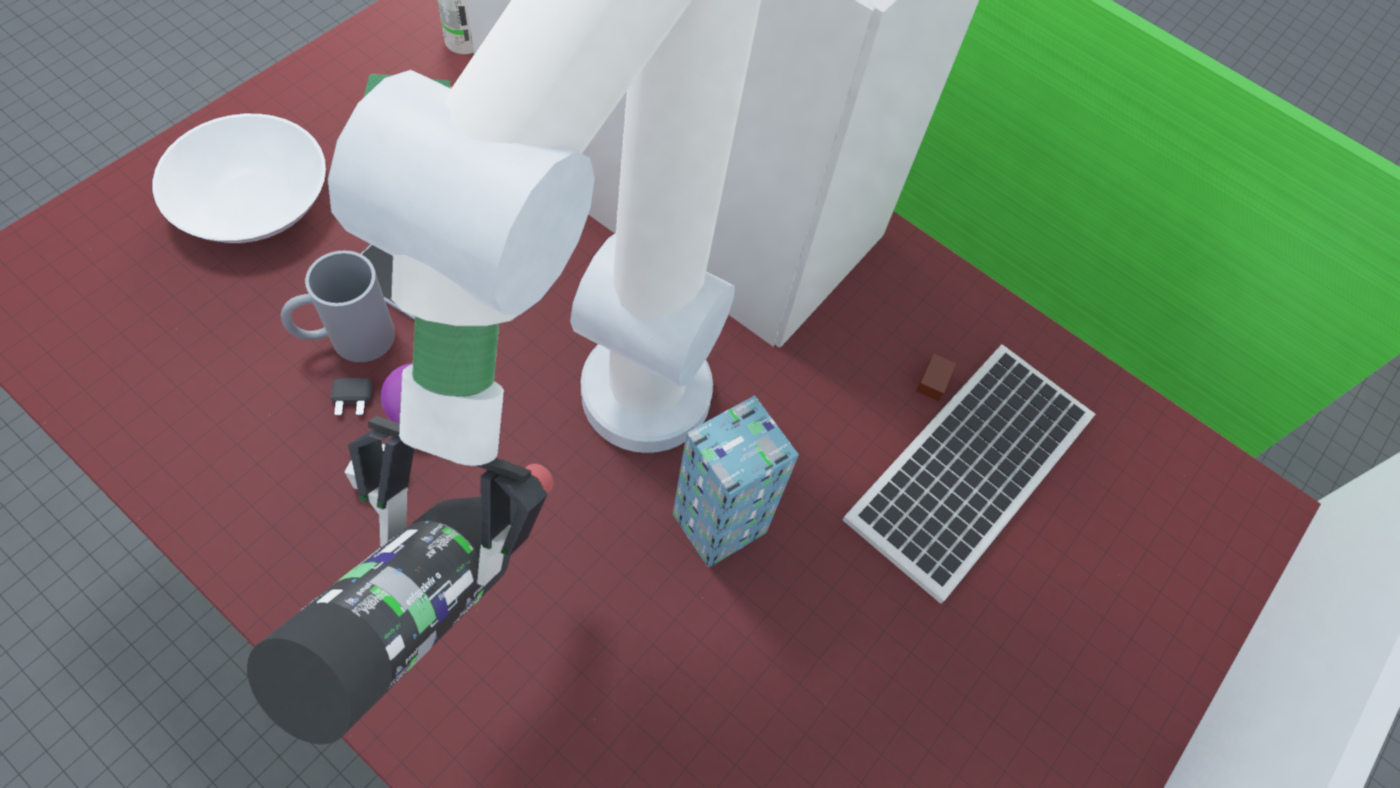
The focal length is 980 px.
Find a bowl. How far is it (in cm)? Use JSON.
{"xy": [239, 178], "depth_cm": 117.6}
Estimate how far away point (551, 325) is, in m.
1.121
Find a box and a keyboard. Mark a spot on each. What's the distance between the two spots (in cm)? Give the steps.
Box: pixel (732, 480), depth ≈ 83.6 cm
Keyboard: pixel (968, 472), depth ≈ 106.3 cm
Difference across the image ≈ 26.4 cm
Depth difference = 106.3 − 83.6 = 22.7 cm
Distance = √(difference across the image² + depth difference²) = √(26.4² + 22.7²) = 34.8 cm
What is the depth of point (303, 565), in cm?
96.4
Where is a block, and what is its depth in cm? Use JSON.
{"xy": [936, 377], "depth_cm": 111.0}
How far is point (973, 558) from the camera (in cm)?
101.5
